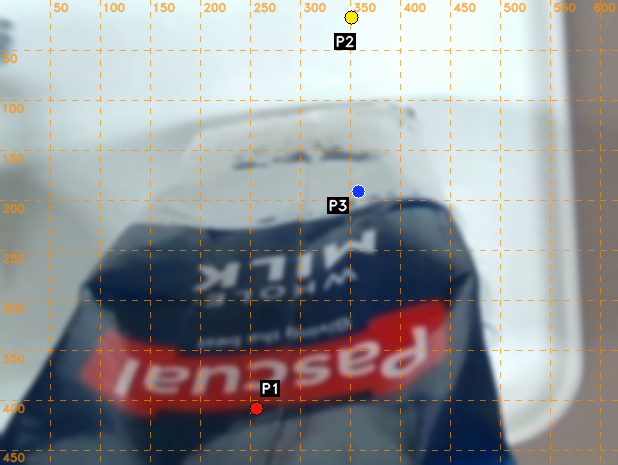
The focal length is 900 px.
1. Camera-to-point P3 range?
0.188m, roughly.
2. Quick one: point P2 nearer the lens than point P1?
no
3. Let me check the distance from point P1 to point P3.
Around 0.076m.
